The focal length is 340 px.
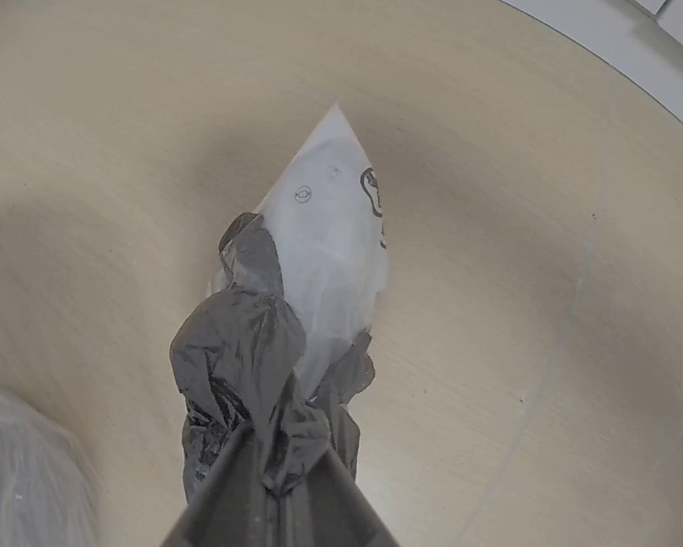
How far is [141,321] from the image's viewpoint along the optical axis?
7.80 inches

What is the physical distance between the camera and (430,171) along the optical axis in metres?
0.247

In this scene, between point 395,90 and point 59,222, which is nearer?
point 59,222

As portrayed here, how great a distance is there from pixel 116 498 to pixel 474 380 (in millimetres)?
244

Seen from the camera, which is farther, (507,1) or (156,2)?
(507,1)

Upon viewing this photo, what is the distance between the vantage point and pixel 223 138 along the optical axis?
237 mm

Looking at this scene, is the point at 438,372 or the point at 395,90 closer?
the point at 438,372

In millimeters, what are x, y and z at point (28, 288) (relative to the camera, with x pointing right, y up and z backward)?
(-236, -16, -191)

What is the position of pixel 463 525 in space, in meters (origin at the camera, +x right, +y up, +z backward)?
(0.083, -0.159, -0.189)

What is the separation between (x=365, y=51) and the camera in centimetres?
27.4

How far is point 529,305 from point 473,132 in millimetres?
140

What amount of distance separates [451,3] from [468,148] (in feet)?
0.669

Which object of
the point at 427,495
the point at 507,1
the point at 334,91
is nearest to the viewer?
the point at 427,495

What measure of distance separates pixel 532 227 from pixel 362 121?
15.3 centimetres

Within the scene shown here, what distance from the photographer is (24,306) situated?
18.7cm

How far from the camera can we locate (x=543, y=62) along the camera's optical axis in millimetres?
298

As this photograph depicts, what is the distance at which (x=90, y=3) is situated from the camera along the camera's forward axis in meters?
0.272

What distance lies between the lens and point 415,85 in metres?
0.268

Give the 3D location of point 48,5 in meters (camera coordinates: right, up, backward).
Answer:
(-0.388, 0.372, -0.269)

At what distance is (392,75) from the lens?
269 millimetres

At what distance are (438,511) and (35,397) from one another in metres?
0.282

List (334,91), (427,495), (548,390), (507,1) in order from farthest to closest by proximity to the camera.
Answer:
1. (507,1)
2. (334,91)
3. (548,390)
4. (427,495)

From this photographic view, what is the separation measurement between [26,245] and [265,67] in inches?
10.03
